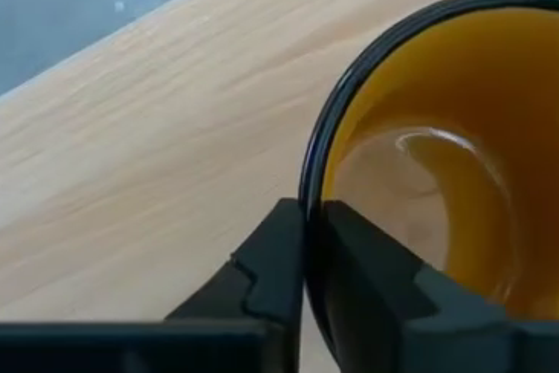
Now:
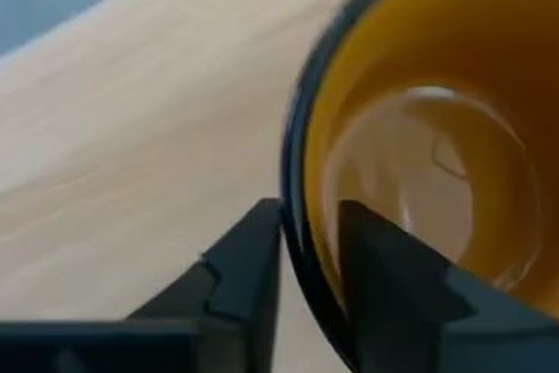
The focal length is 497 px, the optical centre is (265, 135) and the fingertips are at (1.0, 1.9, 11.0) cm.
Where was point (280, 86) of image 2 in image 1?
[260, 129]
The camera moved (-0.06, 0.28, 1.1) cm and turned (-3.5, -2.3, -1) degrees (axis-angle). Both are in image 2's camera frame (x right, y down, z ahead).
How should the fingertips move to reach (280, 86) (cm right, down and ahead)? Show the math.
In image 1: (260, 129)
Lens distortion: small, but there's too little parallax to triangulate reliably
Depth: about 19.9 cm
Right of the camera = (x - centre x) * depth / focal length = (280 - 265) * 19.9 / 497 = 0.6 cm
Down from the camera = (y - centre y) * depth / focal length = (86 - 135) * 19.9 / 497 = -2.0 cm
Offset = (right, down, depth) - fingertips = (0.6, -2.0, 19.9) - (1.0, 1.9, 11.0) = (-0.4, -3.9, 8.9) cm
Is that point where the fingertips would close? no
